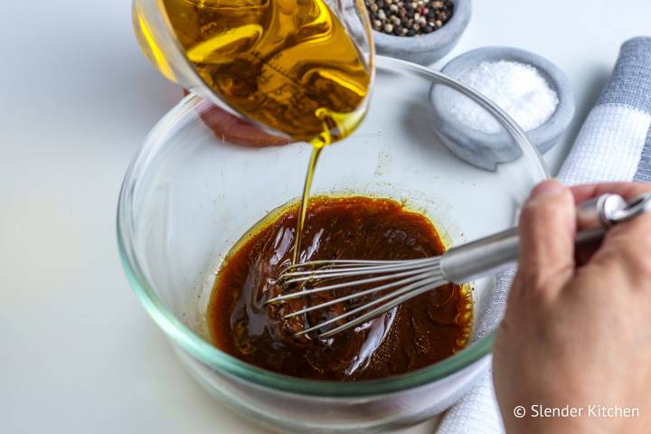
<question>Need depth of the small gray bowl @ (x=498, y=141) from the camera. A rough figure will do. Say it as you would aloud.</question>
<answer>Twenty-five inches</answer>
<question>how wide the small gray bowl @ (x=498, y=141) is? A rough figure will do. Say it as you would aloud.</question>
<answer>Three inches</answer>
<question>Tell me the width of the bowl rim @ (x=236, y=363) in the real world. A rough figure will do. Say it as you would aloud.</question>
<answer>Seven inches</answer>
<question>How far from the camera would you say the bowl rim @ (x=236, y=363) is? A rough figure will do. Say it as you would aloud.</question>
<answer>Twenty-one inches</answer>
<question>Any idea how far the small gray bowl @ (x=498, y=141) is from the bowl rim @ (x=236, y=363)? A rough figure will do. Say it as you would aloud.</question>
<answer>Eight inches</answer>
